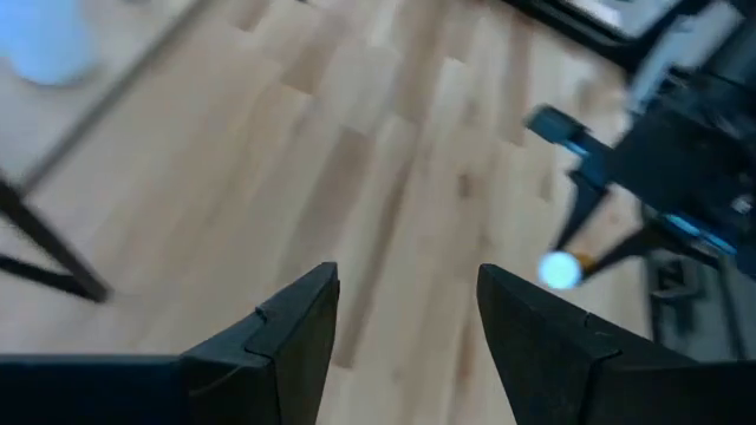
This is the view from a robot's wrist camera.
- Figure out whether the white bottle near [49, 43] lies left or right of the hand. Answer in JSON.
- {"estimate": "left"}
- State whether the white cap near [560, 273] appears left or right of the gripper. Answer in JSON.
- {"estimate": "right"}
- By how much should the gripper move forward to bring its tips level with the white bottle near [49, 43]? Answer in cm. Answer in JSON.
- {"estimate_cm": 7.4}
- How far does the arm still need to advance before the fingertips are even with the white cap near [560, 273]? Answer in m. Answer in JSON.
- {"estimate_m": 0.151}
